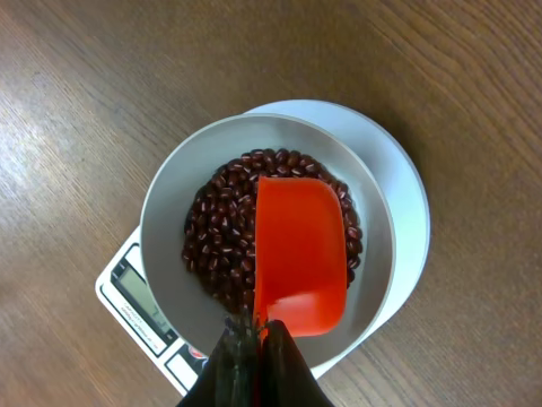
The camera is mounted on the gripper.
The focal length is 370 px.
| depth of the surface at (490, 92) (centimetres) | 21.8 |
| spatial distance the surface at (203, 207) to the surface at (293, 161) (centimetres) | 5.7 |
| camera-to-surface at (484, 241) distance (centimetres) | 22.4 |
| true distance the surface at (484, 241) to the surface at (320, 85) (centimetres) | 14.1 |
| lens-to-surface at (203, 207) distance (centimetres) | 20.8 |
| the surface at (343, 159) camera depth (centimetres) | 17.1 |
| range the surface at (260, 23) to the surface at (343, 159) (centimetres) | 13.3 |
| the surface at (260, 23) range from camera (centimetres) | 24.7 |
